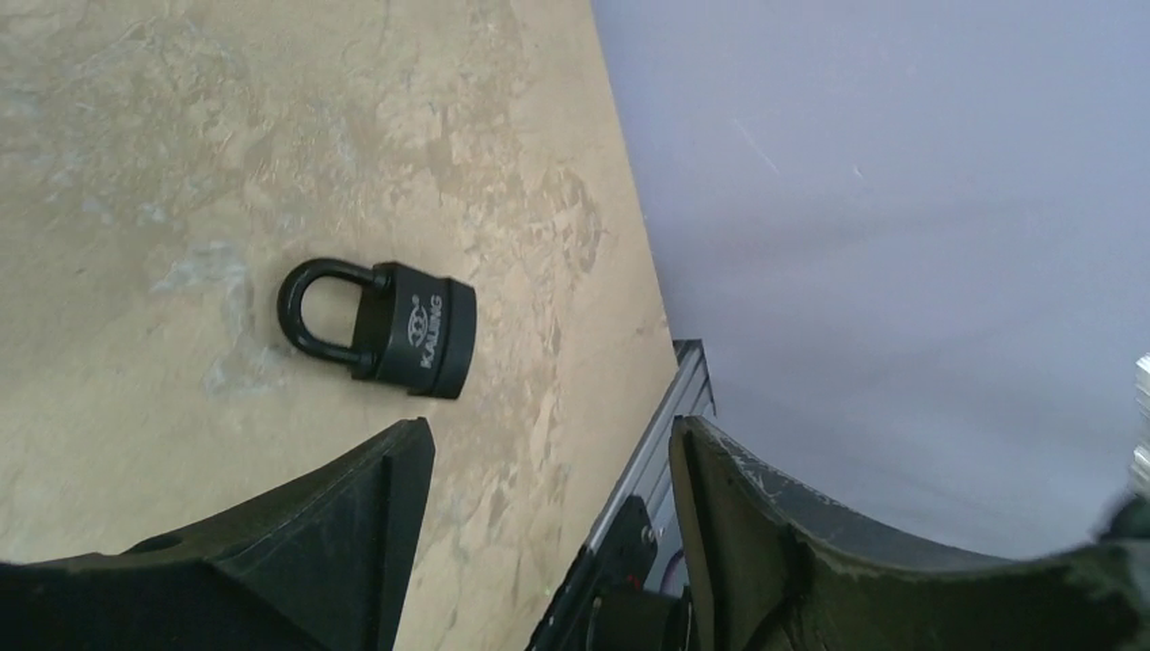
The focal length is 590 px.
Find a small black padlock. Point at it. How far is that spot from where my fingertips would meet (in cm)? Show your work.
Where the fingertips would meet: pixel (553, 429), depth ≈ 14.8 cm
Small black padlock: pixel (412, 339), depth ≈ 24.8 cm
Forward = object depth − fingertip depth = 24.8 − 14.8 = 10.0 cm
Right of the fingertips ≈ -6.5 cm
Down from the fingertips ≈ -2.1 cm
Distance = √(forward² + right² + down²) = √(10.0² + (-6.5)² + (-2.1)²) = 12.1 cm
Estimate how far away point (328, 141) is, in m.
0.24
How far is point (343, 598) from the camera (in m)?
0.09
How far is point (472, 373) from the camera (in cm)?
32.0
